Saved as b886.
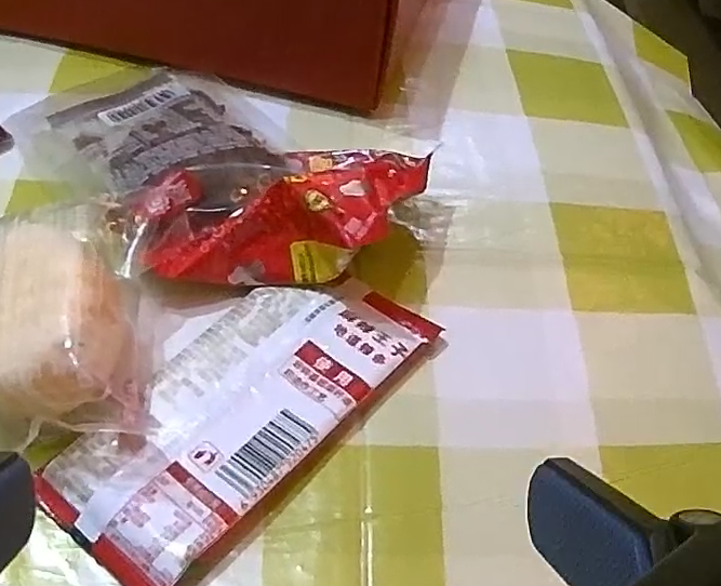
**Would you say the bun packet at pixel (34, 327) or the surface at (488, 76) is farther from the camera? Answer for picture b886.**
surface at (488, 76)

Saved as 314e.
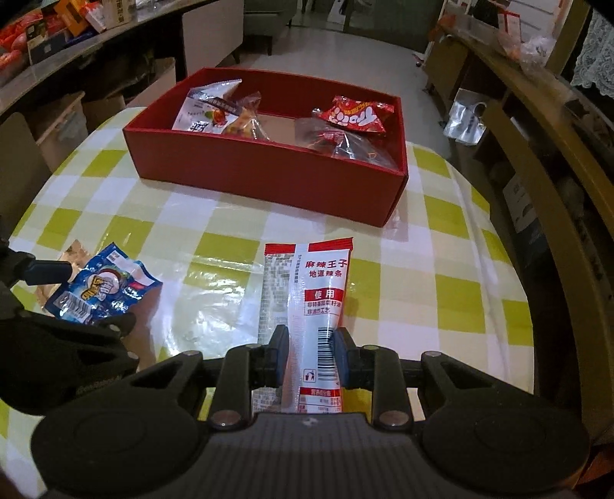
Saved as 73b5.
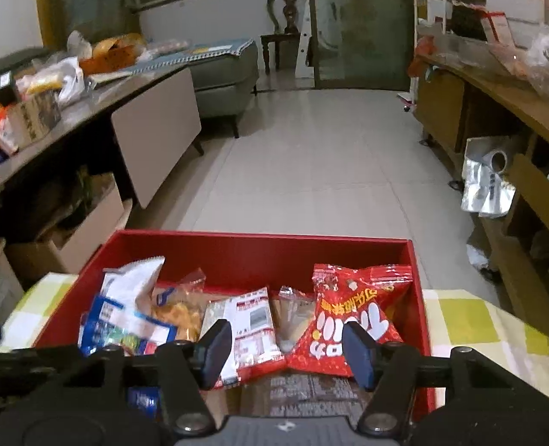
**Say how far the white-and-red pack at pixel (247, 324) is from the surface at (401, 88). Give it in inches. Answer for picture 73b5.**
92.7

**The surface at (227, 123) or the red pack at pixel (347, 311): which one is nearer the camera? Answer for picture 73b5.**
red pack at pixel (347, 311)

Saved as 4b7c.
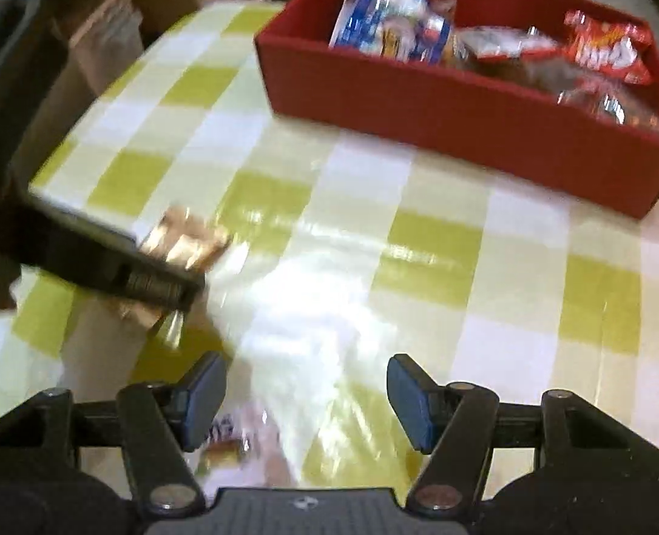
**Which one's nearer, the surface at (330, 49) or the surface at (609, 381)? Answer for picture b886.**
surface at (609, 381)

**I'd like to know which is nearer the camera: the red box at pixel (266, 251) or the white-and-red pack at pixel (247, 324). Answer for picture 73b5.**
white-and-red pack

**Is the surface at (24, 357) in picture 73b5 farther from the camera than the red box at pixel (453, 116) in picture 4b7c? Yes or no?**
no

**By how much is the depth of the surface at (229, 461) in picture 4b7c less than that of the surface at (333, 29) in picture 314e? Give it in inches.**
60.1

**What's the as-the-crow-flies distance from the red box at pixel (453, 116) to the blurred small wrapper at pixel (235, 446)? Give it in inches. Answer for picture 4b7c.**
9.0

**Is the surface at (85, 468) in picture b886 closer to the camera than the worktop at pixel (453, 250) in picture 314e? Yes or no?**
yes

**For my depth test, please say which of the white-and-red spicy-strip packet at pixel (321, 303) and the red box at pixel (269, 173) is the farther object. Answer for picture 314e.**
red box

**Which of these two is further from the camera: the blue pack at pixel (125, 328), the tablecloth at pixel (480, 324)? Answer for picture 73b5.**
tablecloth

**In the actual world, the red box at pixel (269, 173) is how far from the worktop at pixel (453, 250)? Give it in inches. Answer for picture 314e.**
8.0

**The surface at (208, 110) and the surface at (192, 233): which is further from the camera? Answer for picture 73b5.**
surface at (208, 110)

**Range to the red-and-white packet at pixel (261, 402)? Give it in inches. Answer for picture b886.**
9.9

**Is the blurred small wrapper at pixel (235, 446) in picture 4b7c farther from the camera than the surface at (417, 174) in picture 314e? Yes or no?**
no

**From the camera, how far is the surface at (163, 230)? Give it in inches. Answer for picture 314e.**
9.8

